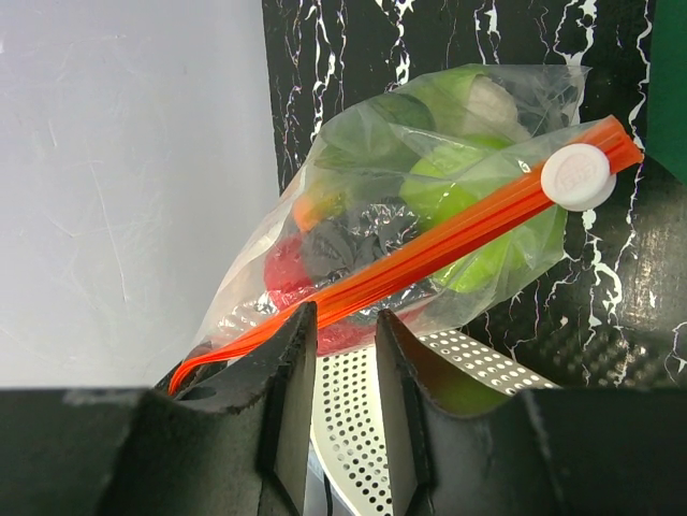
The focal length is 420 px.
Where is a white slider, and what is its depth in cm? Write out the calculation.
Pixel: (578, 182)
Edge pixels: (562, 149), (592, 207)
Size in pixels = √((592 - 562)² + (207 - 149)²) = 65 px
Real size ≈ 2.1 cm
Distance = focal length × real size / size in pixels = 420 × 2.1 / 65 = 13.6 cm
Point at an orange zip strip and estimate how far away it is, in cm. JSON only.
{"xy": [521, 199], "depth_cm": 13.8}
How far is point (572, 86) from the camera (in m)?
0.26
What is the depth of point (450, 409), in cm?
6.6
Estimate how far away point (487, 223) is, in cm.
14.2
